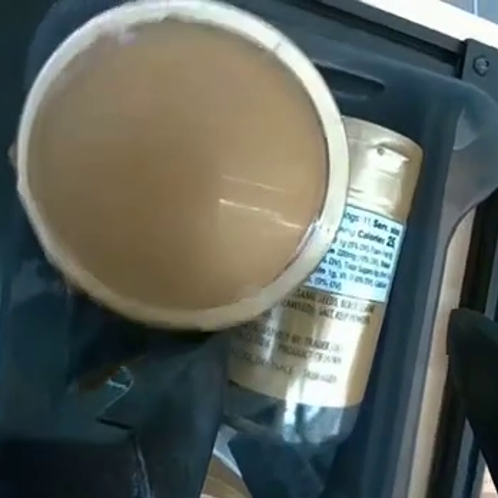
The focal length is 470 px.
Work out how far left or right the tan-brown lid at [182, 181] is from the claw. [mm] Left by 32 millimetres.
